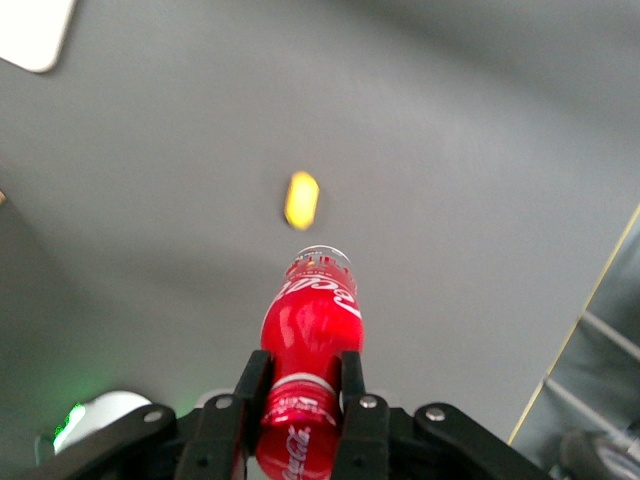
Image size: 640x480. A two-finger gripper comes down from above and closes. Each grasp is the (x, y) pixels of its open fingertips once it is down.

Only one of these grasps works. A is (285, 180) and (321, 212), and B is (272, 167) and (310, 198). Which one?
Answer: A

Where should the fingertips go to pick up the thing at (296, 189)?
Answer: [[282, 197], [321, 203]]

